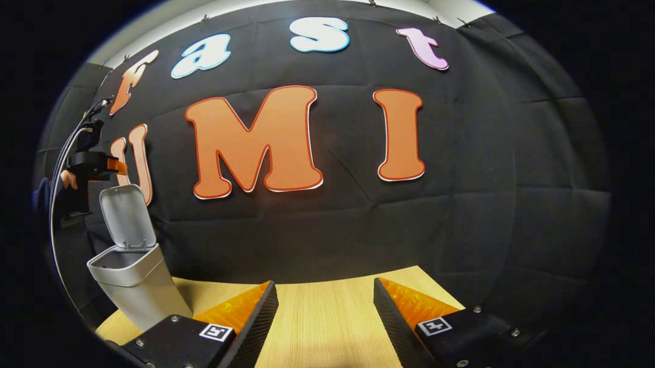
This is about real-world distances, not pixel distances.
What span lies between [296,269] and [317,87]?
77.1 cm

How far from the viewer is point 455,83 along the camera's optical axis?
723 millimetres

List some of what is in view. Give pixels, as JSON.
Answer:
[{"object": "wooden table", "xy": [323, 350]}, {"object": "bin", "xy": [138, 284]}]

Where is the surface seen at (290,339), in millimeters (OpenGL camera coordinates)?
(-100, -504, -380)

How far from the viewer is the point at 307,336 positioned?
40.1 centimetres

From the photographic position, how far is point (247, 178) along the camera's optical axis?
594mm

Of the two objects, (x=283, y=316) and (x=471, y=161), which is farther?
(x=471, y=161)

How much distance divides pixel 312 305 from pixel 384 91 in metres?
0.933

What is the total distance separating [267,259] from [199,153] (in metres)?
0.500

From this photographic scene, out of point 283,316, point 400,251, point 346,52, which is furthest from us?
point 400,251

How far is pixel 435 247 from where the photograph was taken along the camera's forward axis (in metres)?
0.790

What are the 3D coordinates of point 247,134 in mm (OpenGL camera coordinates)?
(-254, 184, -575)

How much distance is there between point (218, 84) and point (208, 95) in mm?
61

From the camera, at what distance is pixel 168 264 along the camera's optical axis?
1.865 ft

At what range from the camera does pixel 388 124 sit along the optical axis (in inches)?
26.52

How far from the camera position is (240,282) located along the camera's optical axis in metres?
0.645

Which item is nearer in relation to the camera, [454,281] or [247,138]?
[247,138]

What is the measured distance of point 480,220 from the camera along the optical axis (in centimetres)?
81.0
